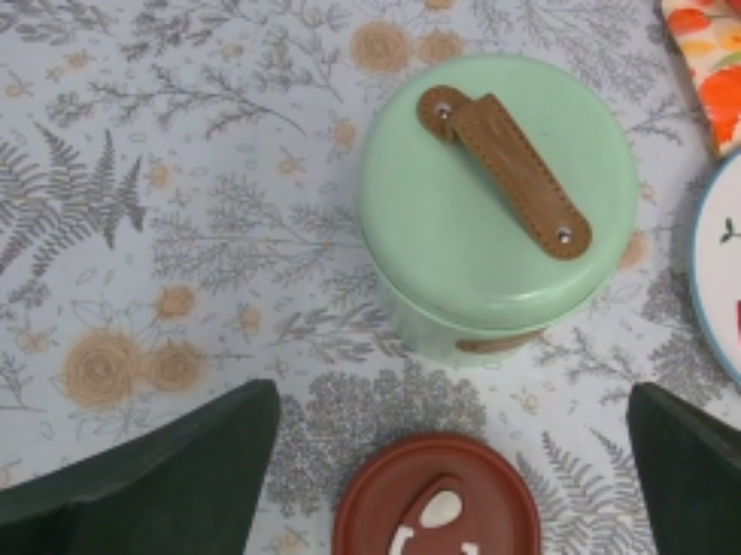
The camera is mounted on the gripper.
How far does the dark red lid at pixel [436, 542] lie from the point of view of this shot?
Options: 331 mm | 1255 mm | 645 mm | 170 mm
331 mm
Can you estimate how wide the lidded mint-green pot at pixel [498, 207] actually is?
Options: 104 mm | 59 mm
104 mm
